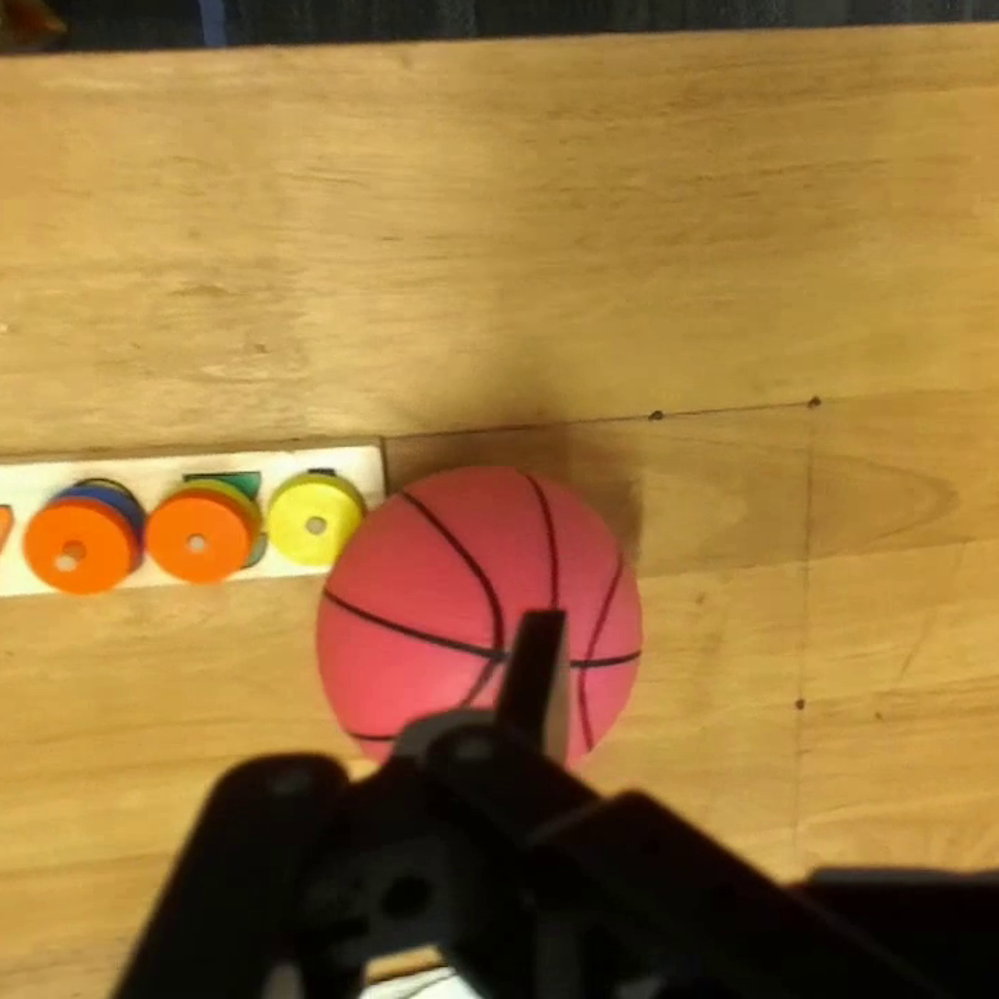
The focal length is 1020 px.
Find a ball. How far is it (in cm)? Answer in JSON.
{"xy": [484, 545], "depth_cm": 33.4}
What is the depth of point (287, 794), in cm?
10.4
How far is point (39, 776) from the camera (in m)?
0.439
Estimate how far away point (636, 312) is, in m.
0.405
